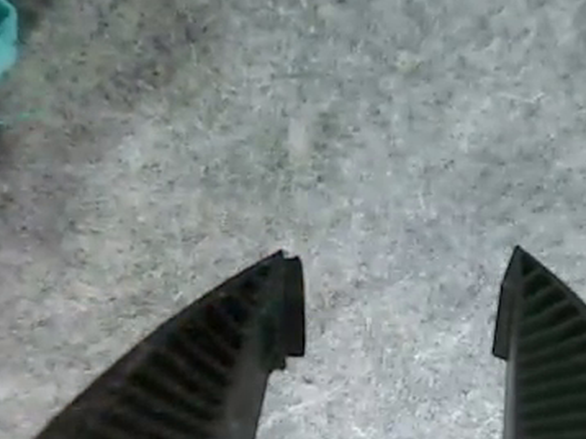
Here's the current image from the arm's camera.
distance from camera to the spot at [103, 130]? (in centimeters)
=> Around 15.4 cm.
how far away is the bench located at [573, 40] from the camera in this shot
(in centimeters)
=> 13.8 cm, roughly.
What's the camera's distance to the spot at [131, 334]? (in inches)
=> Estimated at 7.0 in.
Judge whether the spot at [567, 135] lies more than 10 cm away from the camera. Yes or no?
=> Yes.
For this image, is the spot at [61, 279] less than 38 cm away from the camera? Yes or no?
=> Yes.
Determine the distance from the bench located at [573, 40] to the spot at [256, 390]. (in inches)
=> About 3.5 in, straight-line.
